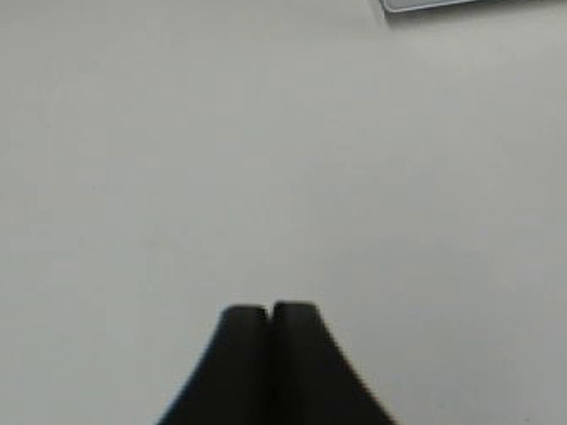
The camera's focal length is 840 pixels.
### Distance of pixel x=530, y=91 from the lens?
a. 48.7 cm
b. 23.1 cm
a. 48.7 cm

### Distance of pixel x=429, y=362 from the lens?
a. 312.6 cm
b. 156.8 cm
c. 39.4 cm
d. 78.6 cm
c. 39.4 cm

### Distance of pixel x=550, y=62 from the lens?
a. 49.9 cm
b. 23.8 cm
a. 49.9 cm

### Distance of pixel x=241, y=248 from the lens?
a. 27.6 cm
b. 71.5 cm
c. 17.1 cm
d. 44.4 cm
d. 44.4 cm

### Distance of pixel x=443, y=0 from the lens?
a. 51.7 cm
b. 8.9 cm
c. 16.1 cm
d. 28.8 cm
a. 51.7 cm

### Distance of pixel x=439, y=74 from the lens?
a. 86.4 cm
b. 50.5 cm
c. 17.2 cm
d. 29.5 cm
b. 50.5 cm

